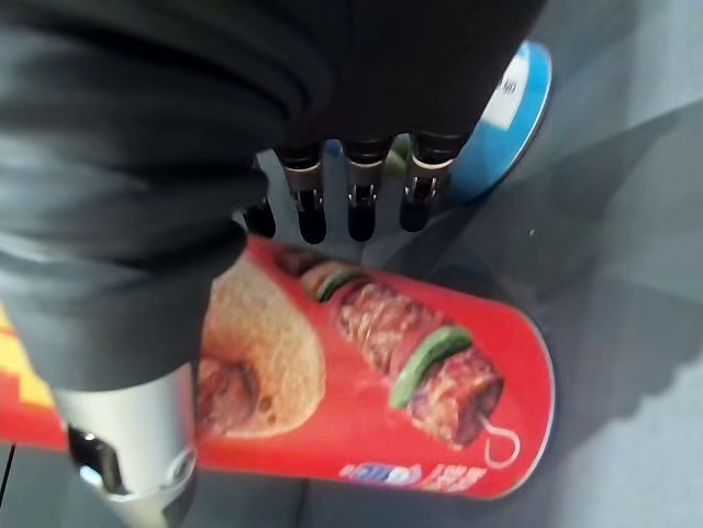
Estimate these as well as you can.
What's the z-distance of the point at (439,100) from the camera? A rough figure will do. about 77 mm
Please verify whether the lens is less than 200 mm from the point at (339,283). yes
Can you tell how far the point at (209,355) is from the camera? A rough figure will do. about 82 mm
